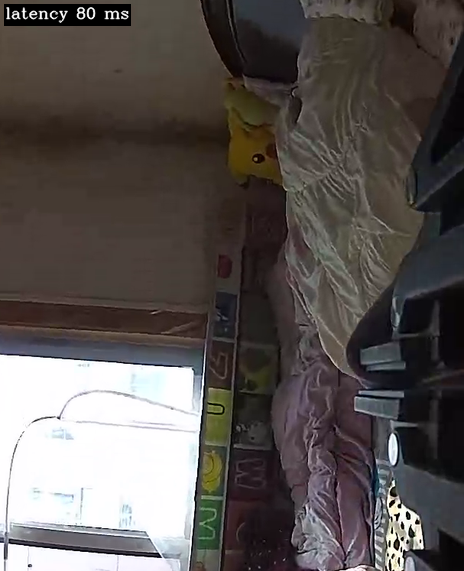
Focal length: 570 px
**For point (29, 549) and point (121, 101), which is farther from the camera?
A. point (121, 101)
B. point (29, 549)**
A

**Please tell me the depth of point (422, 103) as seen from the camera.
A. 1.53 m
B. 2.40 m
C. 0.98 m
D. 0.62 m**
C

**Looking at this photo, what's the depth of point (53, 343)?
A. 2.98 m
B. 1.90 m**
B

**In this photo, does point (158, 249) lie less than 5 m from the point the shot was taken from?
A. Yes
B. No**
A

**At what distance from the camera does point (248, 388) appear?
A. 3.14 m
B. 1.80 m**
B

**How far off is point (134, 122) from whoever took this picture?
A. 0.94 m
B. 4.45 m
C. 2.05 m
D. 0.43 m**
C

